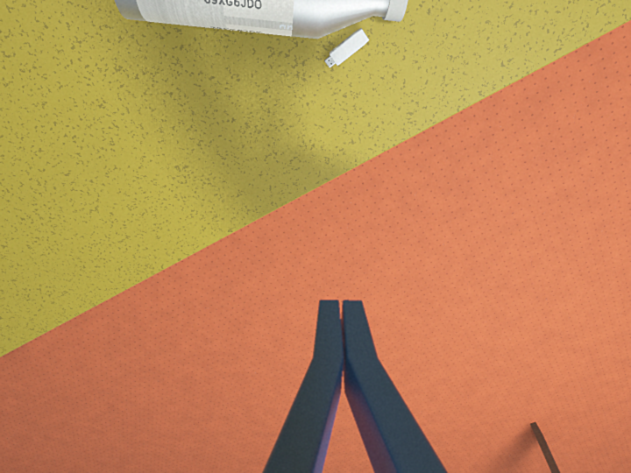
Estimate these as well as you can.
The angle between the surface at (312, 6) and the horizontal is 10°.
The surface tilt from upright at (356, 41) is 90°.
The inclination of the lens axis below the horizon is 52°.
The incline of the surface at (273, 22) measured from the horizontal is 37°.
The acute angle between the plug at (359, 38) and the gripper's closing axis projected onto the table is 39°.
